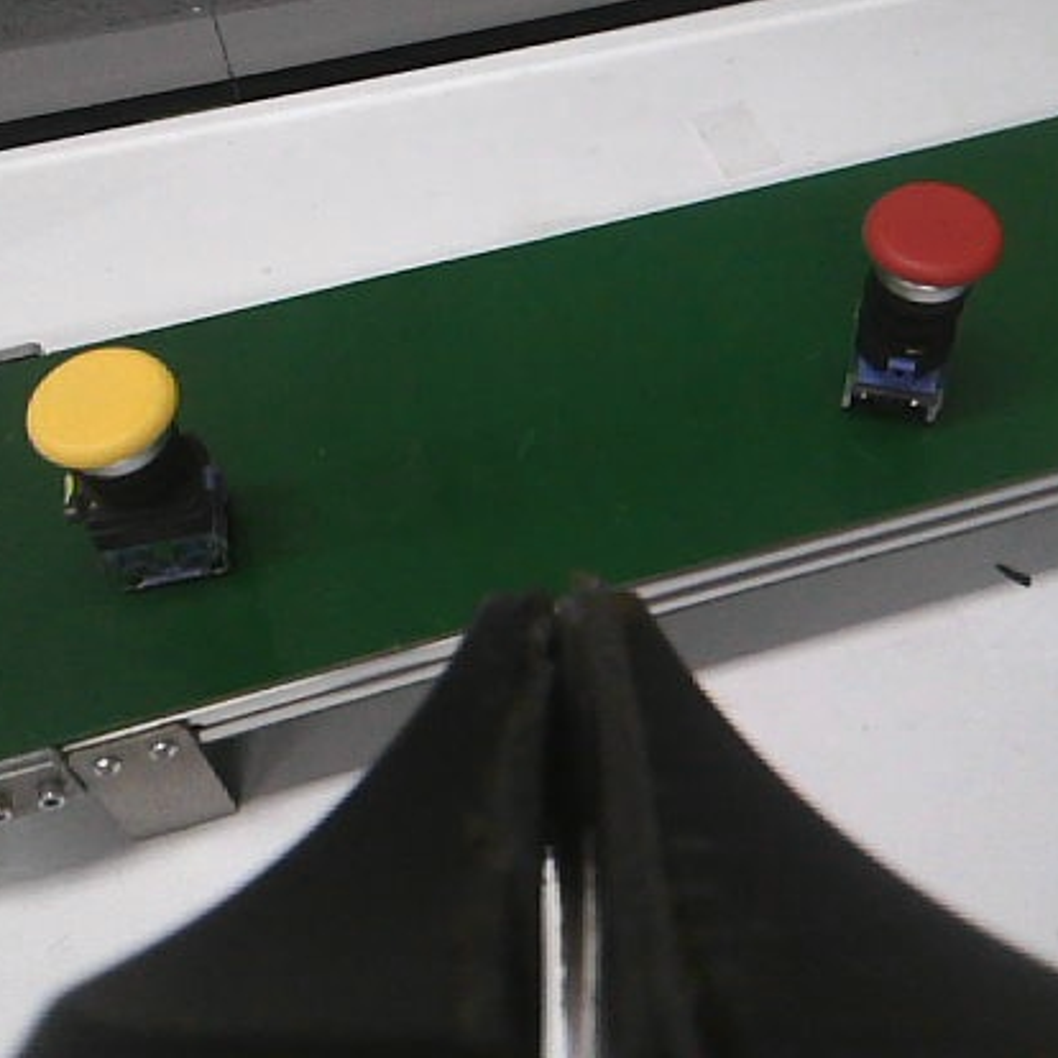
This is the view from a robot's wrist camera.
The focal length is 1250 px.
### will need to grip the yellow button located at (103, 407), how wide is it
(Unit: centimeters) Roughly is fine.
The yellow button located at (103, 407) measures 4 cm across.

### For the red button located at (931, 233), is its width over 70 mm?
No.

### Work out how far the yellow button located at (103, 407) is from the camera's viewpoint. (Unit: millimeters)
Looking through the camera, the yellow button located at (103, 407) is about 330 mm away.

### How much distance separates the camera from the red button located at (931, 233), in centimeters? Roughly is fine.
From the lens, the red button located at (931, 233) is about 34 cm away.

